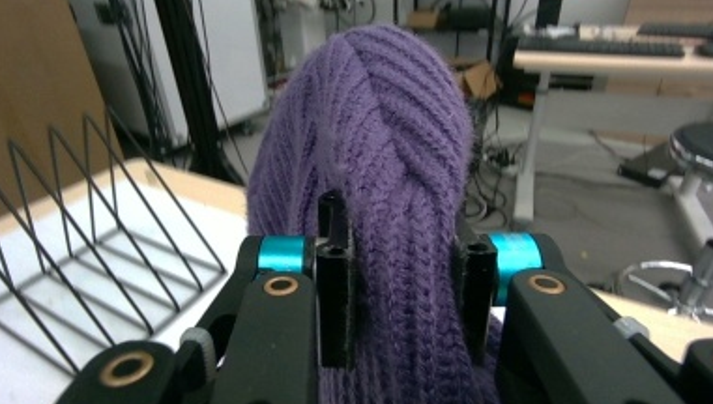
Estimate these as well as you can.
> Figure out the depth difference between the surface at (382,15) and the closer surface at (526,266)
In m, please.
3.18
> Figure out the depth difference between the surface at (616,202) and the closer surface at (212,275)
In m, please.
1.32
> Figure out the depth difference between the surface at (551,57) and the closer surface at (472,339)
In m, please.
1.15
